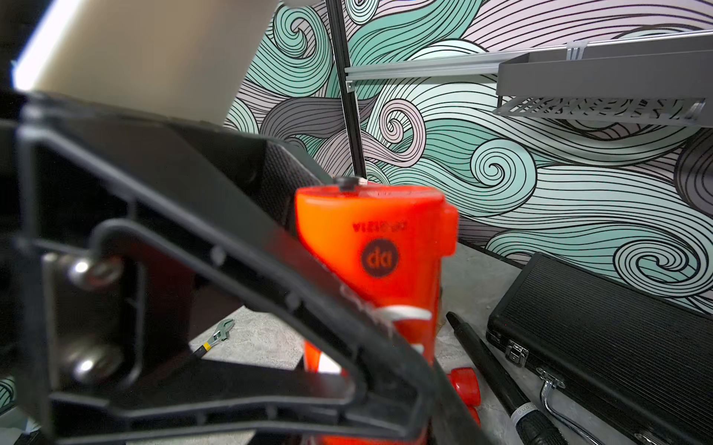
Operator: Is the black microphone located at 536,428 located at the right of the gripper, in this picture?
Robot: yep
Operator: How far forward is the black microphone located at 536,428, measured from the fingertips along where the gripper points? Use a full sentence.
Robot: The approach-axis offset between the TCP and the black microphone located at 536,428 is 106 mm.
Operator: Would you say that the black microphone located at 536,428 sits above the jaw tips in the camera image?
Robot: Nope.
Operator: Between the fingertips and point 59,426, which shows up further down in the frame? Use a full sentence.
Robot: Point 59,426 is further down in the frame.
